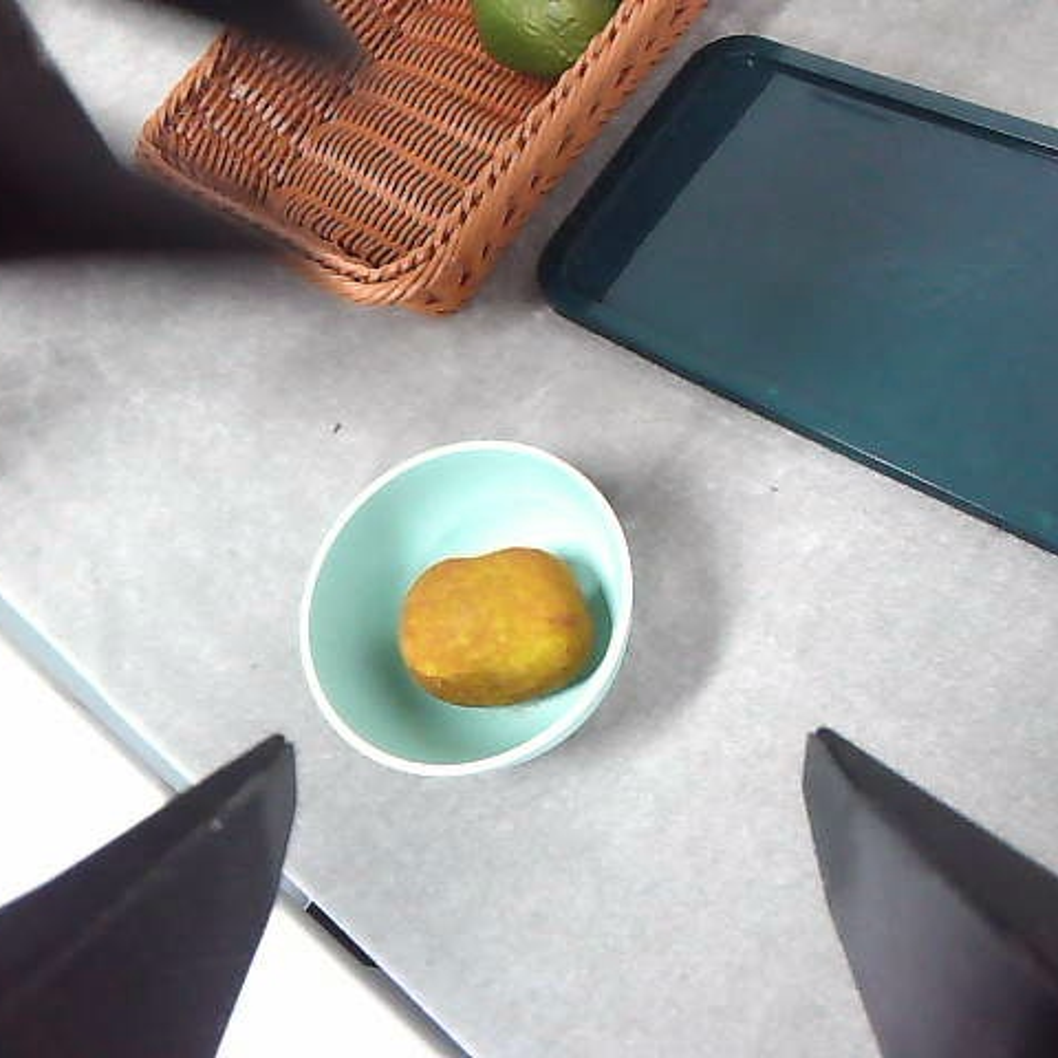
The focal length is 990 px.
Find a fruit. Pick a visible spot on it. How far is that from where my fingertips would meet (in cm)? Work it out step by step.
Where the fingertips would meet: at (556, 764), depth ≈ 12.3 cm
Fruit: at (497, 627), depth ≈ 34.5 cm
Forward = object depth - fingertip depth = 34.5 - 12.3 = 22.2 cm
Right of the fingertips ≈ -1.9 cm
Down from the fingertips ≈ 0.6 cm
Total distance = sqrt(forward^2 + right^2 + down^2) = sqrt(22.2^2 + (-1.9)^2 + 0.6^2) = 22.3 cm
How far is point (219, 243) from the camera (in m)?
0.249
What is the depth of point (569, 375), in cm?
43.0
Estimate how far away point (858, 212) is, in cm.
41.8
